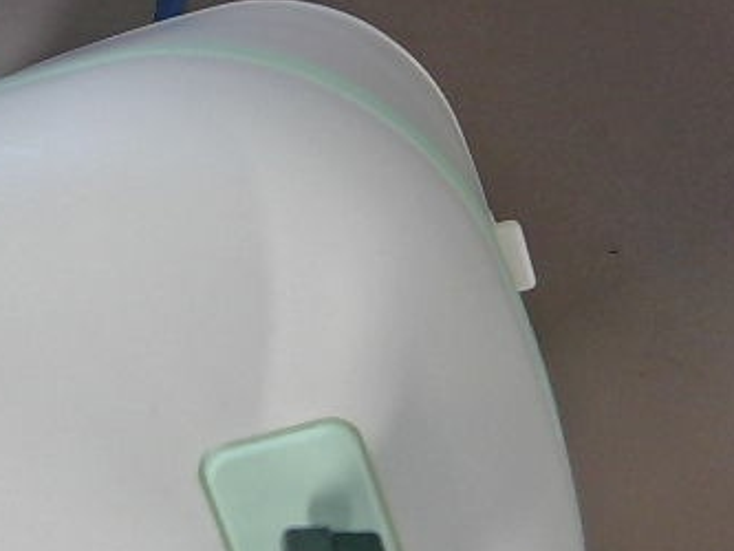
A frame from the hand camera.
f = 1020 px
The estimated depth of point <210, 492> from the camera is 16 cm.
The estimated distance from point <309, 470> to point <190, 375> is 2 cm.
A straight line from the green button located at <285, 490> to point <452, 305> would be 4 cm long.
